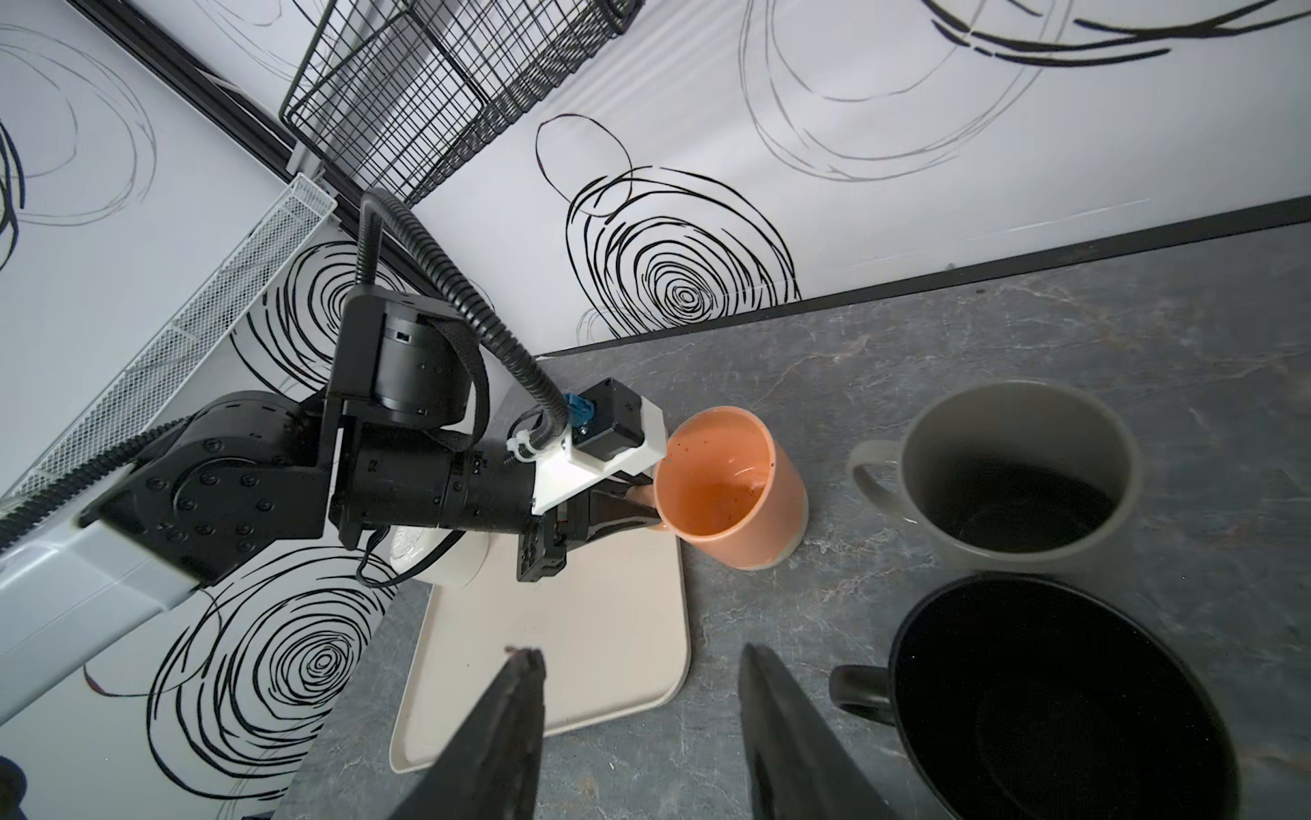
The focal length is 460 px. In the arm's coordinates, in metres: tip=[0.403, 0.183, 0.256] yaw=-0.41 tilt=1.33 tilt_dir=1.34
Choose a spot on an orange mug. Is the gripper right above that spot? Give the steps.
Orange mug: pixel (730, 459)
Where the gripper would land: (923, 812)
Error right in the image ~ -0.042 m
Error up in the image ~ 0.197 m
Image right, in the arm's axes = (cos(yaw), sin(yaw)) = (cos(-0.41), sin(-0.41)) = (0.917, -0.399)
Image up, in the arm's axes = (-sin(yaw), cos(yaw)) = (0.399, 0.917)
Move = error right * image right + error up * image up = -0.042 * (0.917, -0.399) + 0.197 * (0.399, 0.917) = (0.040, 0.197) m
Goal = tip + move = (0.403, 0.183) + (0.040, 0.197) = (0.443, 0.380) m
Length of the move = sqrt(0.040**2 + 0.197**2) = 0.201 m
Lined up (within 0.02 m)? 0.201 >= 0.02, so no
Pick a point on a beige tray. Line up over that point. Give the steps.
Beige tray: pixel (603, 616)
Where the gripper would land: (923, 812)
Error right in the image ~ -0.215 m
Error up in the image ~ 0.149 m
Image right, in the arm's axes = (cos(yaw), sin(yaw)) = (cos(-0.41), sin(-0.41)) = (0.917, -0.399)
Image up, in the arm's axes = (-sin(yaw), cos(yaw)) = (0.399, 0.917)
Move = error right * image right + error up * image up = -0.215 * (0.917, -0.399) + 0.149 * (0.399, 0.917) = (-0.138, 0.222) m
Goal = tip + move = (0.403, 0.183) + (-0.138, 0.222) = (0.265, 0.405) m
Length of the move = sqrt((-0.138)**2 + 0.222**2) = 0.261 m
Already lined up (within 0.02 m)? 0.261 >= 0.02, so no
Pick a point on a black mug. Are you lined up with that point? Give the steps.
Black mug: pixel (1049, 715)
Where the gripper would land: (923, 812)
Error right in the image ~ 0.071 m
Error up in the image ~ 0.028 m
Image right, in the arm's axes = (cos(yaw), sin(yaw)) = (cos(-0.41), sin(-0.41)) = (0.917, -0.399)
Image up, in the arm's axes = (-sin(yaw), cos(yaw)) = (0.399, 0.917)
Move = error right * image right + error up * image up = 0.071 * (0.917, -0.399) + 0.028 * (0.399, 0.917) = (0.076, -0.003) m
Goal = tip + move = (0.403, 0.183) + (0.076, -0.003) = (0.479, 0.180) m
Length of the move = sqrt(0.076**2 + (-0.003)**2) = 0.076 m
Lined up (within 0.02 m)? 0.076 >= 0.02, so no
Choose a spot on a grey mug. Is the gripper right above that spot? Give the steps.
Grey mug: pixel (1031, 425)
Where the gripper would land: (923, 812)
Error right in the image ~ 0.118 m
Error up in the image ~ 0.112 m
Image right, in the arm's axes = (cos(yaw), sin(yaw)) = (cos(-0.41), sin(-0.41)) = (0.917, -0.399)
Image up, in the arm's axes = (-sin(yaw), cos(yaw)) = (0.399, 0.917)
Move = error right * image right + error up * image up = 0.118 * (0.917, -0.399) + 0.112 * (0.399, 0.917) = (0.153, 0.056) m
Goal = tip + move = (0.403, 0.183) + (0.153, 0.056) = (0.556, 0.239) m
Length of the move = sqrt(0.153**2 + 0.056**2) = 0.163 m
Lined up (within 0.02 m)? 0.163 >= 0.02, so no
